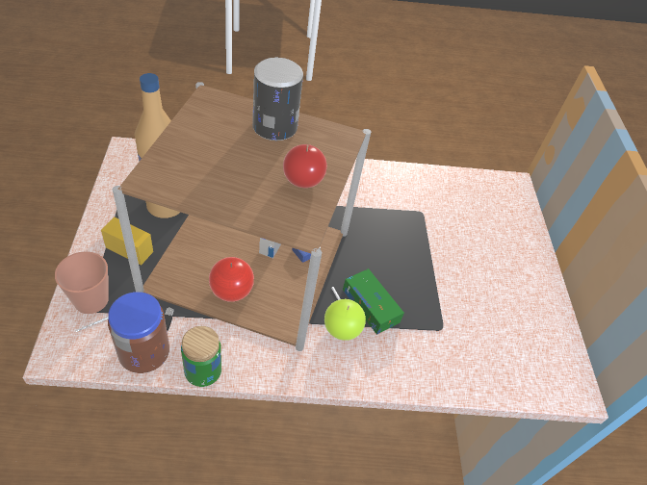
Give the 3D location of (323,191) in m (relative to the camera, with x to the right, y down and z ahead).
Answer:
(-0.001, -0.077, 0.862)

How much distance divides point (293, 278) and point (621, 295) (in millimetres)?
558

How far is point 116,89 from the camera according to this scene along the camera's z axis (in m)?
2.526

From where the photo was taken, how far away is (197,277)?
3.429 feet

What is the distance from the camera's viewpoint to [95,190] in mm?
1164

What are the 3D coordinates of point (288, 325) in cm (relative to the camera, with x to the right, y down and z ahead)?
(-6.2, 14.6, 100.4)

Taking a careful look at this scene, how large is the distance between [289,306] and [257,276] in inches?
3.42

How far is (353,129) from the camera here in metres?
0.963

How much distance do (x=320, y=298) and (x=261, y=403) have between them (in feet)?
2.440

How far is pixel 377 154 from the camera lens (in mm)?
2448

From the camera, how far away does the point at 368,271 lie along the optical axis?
1.065m

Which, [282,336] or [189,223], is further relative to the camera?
[189,223]

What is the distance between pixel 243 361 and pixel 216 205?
0.956ft

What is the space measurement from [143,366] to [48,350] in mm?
171

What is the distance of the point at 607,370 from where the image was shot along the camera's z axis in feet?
3.263

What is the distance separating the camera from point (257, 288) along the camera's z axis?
104.7cm

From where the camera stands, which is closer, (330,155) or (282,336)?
(330,155)

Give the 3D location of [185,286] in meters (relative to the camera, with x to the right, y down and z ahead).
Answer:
(-0.251, 0.080, 1.030)

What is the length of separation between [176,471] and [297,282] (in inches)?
31.12

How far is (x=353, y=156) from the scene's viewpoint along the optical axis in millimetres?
920

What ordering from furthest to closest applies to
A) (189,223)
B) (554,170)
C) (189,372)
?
(554,170)
(189,223)
(189,372)

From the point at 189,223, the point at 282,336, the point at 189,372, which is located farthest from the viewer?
the point at 189,223

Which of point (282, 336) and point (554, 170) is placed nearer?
point (282, 336)
